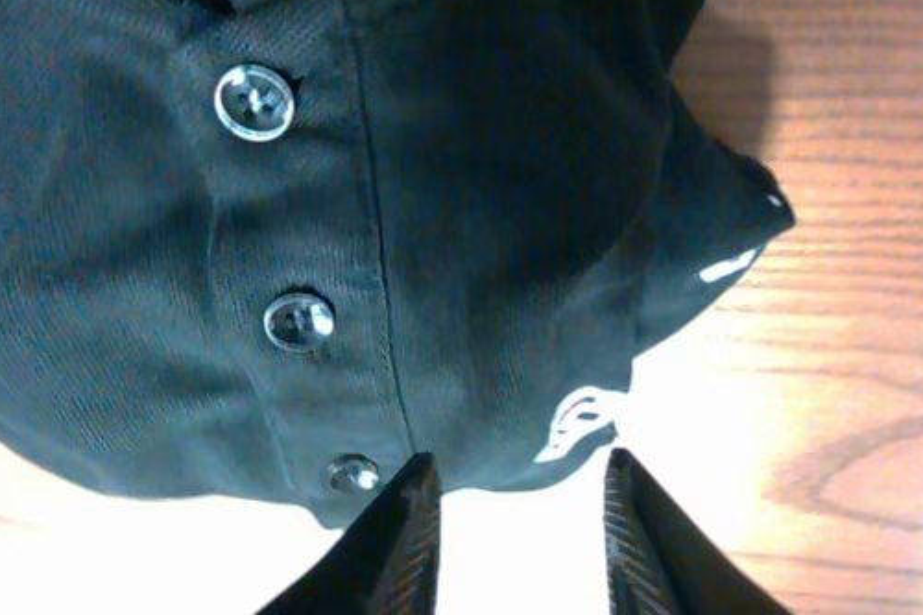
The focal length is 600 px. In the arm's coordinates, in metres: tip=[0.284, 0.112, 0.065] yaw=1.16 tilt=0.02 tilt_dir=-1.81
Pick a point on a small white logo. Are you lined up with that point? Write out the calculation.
Small white logo: pixel (587, 410)
Spot straight below the gripper: (520, 413)
Error right in the image ≈ 0.014 m
Error up in the image ≈ -0.009 m
Image right, in the arm's axes = (cos(yaw), sin(yaw)) = (cos(1.16), sin(1.16)) = (0.399, 0.917)
Image up, in the arm's axes = (-sin(yaw), cos(yaw)) = (-0.917, 0.399)
Move = error right × image right + error up × image up = 0.014 × (0.399, 0.917) + (-0.009) × (-0.917, 0.399) = (0.014, 0.009) m
Target = tip + move = (0.284, 0.112) + (0.014, 0.009) = (0.298, 0.121) m
Distance to move = √(0.014² + 0.009²) = 0.017 m
Lined up (within 0.02 m)? 0.017 < 0.02, so yes
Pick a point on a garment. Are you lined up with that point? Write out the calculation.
Garment: pixel (248, 316)
Spot straight below the gripper: (520, 413)
Error right in the image ≈ -0.046 m
Error up in the image ≈ 0.023 m
Image right, in the arm's axes = (cos(yaw), sin(yaw)) = (cos(1.16), sin(1.16)) = (0.399, 0.917)
Image up, in the arm's axes = (-sin(yaw), cos(yaw)) = (-0.917, 0.399)
Move = error right × image right + error up × image up = -0.046 × (0.399, 0.917) + 0.023 × (-0.917, 0.399) = (-0.039, -0.033) m
Target = tip + move = (0.284, 0.112) + (-0.039, -0.033) = (0.245, 0.079) m
Distance to move = √((-0.039)² + (-0.033)²) = 0.051 m
Lined up (within 0.02 m)? 0.051 ≥ 0.02, so no
